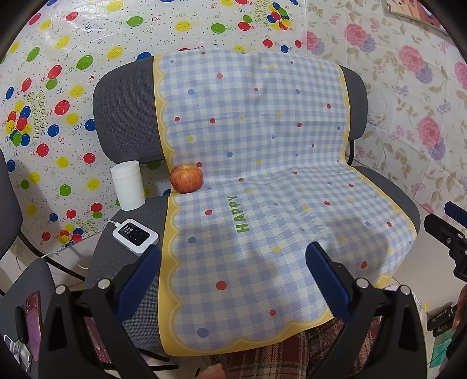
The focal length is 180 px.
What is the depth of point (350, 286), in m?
0.062
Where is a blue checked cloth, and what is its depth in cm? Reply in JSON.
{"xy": [263, 121], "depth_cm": 43.5}
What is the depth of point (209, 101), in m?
0.376
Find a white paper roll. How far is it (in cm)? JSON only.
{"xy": [127, 179], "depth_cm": 35.3}
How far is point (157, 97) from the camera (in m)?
0.349
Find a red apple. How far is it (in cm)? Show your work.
Pixel: (185, 177)
Opposite edges: (170, 181), (203, 176)
Span in pixels = sqrt((203 - 170)**2 + (181 - 176)**2) = 33 px
Real span ~ 7.9 cm
Distance = focal length * real span / span in pixels = 180 * 7.9 / 33 = 43.1 cm
